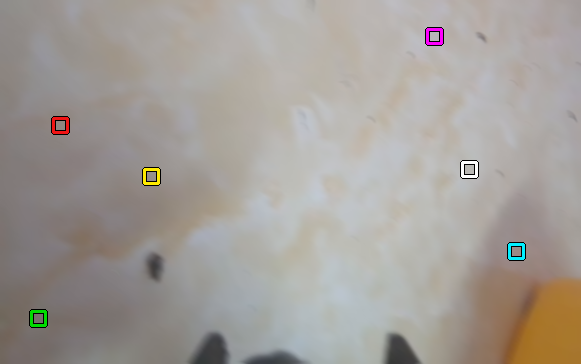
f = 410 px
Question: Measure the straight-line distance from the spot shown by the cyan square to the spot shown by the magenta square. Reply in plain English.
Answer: My estimate is 0.146 metres.

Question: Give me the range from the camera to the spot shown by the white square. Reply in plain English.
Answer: It's 0.241 metres away.

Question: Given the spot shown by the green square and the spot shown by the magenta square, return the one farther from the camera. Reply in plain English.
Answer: That would be the spot shown by the magenta square.

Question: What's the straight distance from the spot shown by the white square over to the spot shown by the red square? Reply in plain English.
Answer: Approximately 0.213 metres.

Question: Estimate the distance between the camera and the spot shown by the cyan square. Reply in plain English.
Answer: It's 0.274 metres away.

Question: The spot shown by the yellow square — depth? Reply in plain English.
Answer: 0.125 metres, roughly.

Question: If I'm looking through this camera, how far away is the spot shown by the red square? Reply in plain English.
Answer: 0.110 metres.

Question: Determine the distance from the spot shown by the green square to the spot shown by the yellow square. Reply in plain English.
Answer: I get 0.042 metres.

